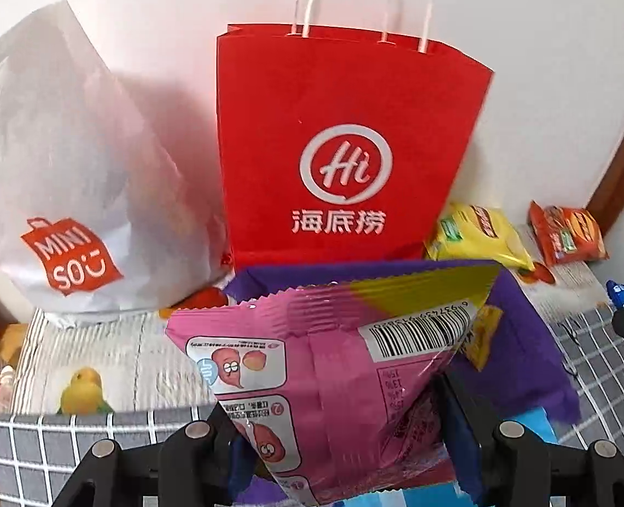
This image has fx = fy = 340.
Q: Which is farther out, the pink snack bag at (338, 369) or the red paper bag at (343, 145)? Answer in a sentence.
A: Between the pink snack bag at (338, 369) and the red paper bag at (343, 145), the more distant from the lens is the red paper bag.
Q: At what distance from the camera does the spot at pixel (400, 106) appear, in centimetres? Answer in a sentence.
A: In camera coordinates, the spot at pixel (400, 106) has a depth of 25.5 cm.
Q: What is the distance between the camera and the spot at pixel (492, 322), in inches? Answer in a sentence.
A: Looking through the camera, the spot at pixel (492, 322) is about 11.4 in away.
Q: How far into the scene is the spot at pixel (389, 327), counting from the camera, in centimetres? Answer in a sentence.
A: The estimated depth of the spot at pixel (389, 327) from the camera is 9.1 cm.
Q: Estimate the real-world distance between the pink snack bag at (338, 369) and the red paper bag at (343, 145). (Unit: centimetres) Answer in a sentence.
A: From the pink snack bag at (338, 369) to the red paper bag at (343, 145) it is 23.5 cm.
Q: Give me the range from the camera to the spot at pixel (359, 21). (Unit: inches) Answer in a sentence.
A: In this image, the depth of the spot at pixel (359, 21) is roughly 11.3 in.
